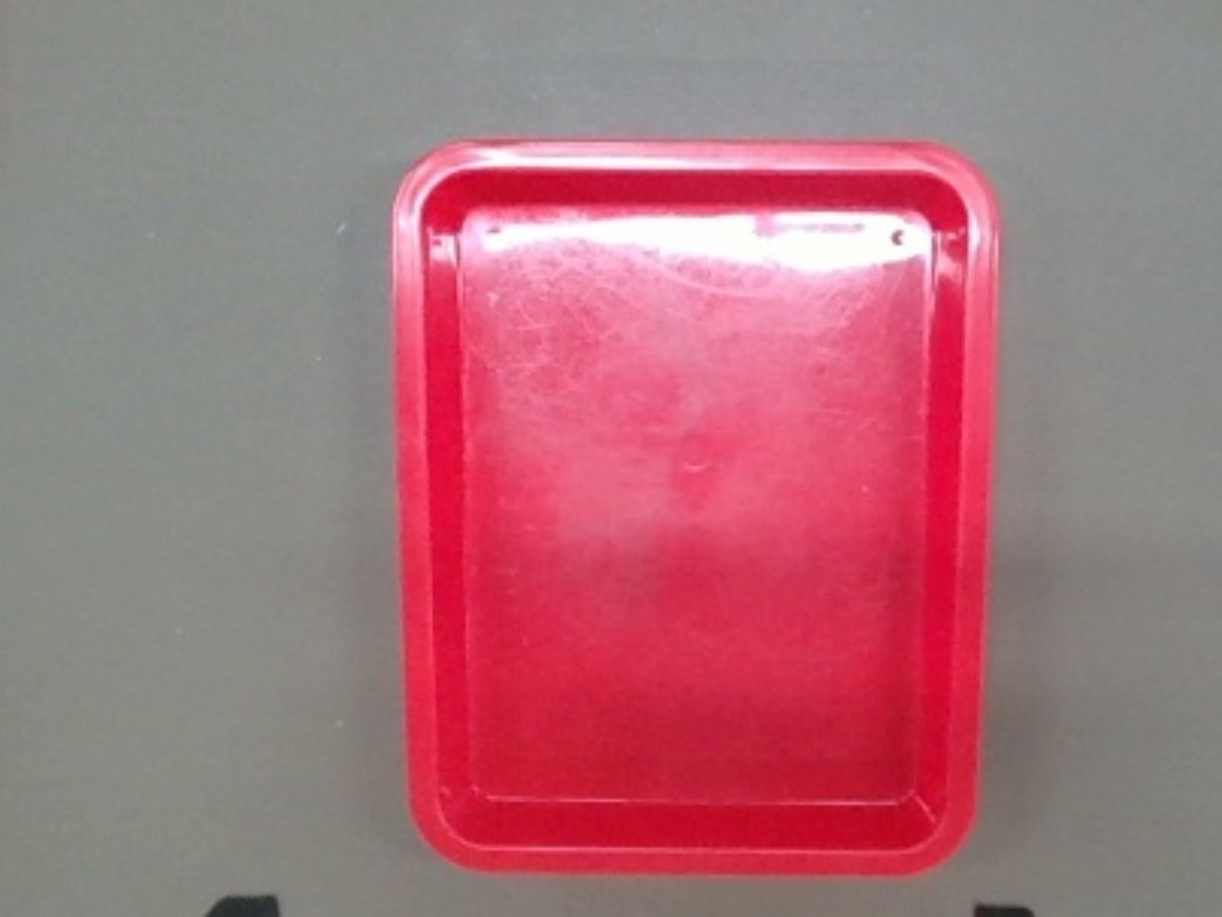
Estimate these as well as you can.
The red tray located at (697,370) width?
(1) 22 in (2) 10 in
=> (2)
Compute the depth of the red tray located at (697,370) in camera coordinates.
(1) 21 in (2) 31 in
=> (1)
